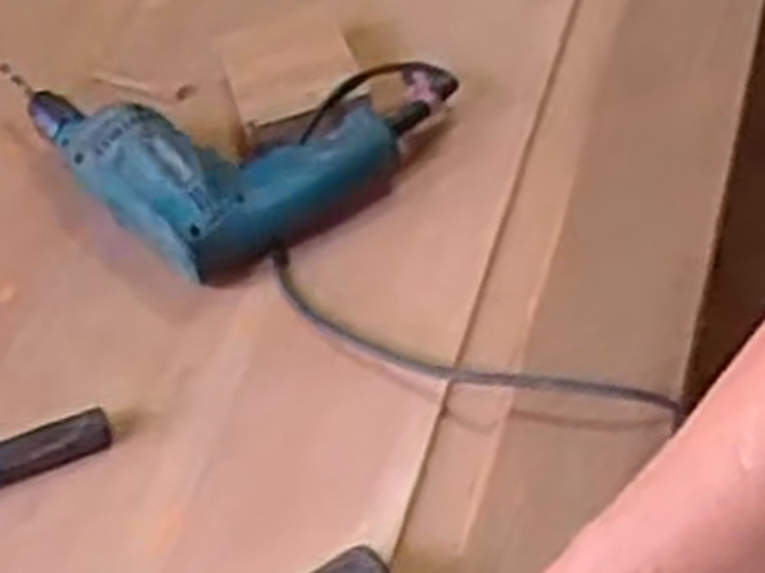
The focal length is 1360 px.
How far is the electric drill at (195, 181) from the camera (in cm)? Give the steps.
Endpoints: (22, 100), (459, 87)
Real span ~ 30.4 cm
Apparent span = sqrt((459 - 22)**2 + (100 - 87)**2) = 437 px
Distance = focal length * real span / apparent span = 1360 * 30.4 / 437 = 94.6 cm
